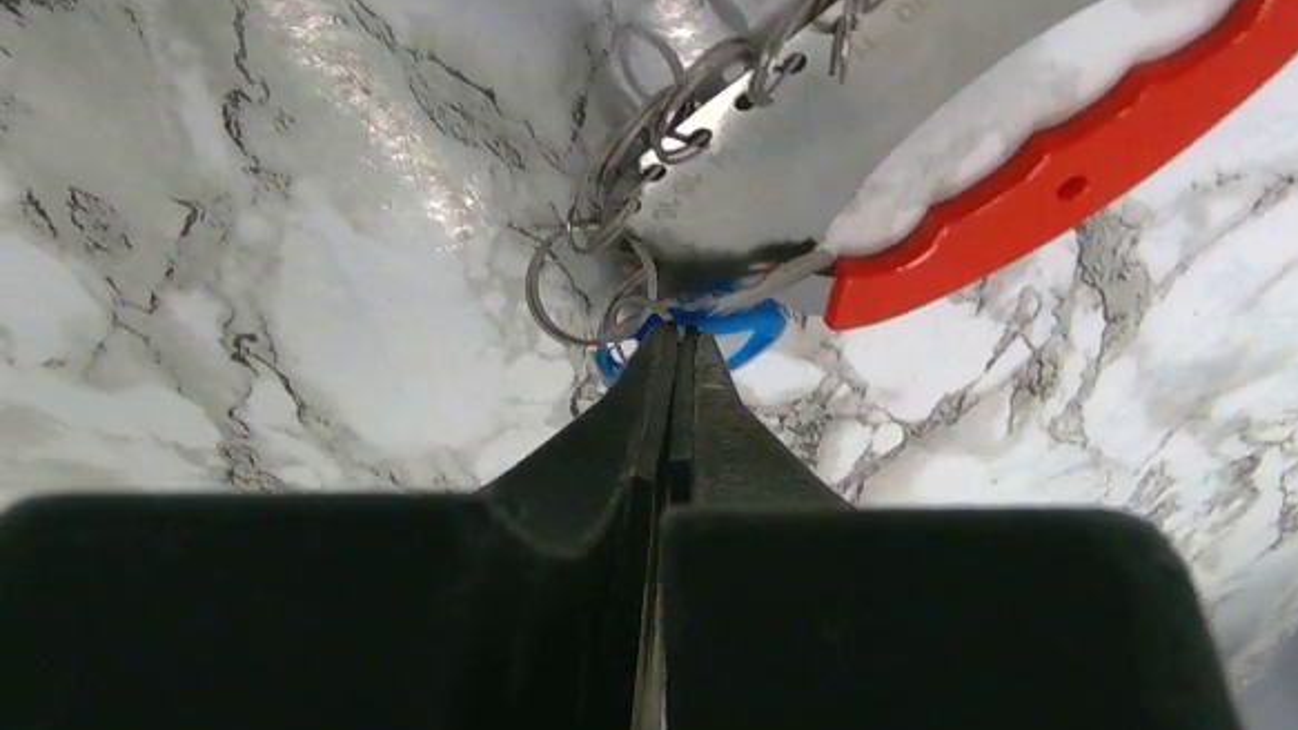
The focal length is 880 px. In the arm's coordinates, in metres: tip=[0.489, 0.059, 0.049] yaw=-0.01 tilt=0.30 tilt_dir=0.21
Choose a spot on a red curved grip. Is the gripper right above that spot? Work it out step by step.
Red curved grip: pixel (1085, 161)
Where the gripper would land: (648, 249)
Error right in the picture ≈ 0.090 m
Error up in the picture ≈ 0.004 m
Picture right, in the arm's axes = (cos(yaw), sin(yaw)) = (cos(-0.01), sin(-0.01)) = (1.000, -0.010)
Picture up, in the arm's axes = (-sin(yaw), cos(yaw)) = (0.010, 1.000)
Move = error right × picture right + error up × picture up = 0.090 × (1.000, -0.010) + 0.004 × (0.010, 1.000) = (0.090, 0.003) m
New position = tip + move = (0.489, 0.059) + (0.090, 0.003) = (0.579, 0.062) m
Length of the move = √(0.090² + 0.003²) = 0.090 m
Lined up (within 0.02 m)? 0.090 ≥ 0.02, so no
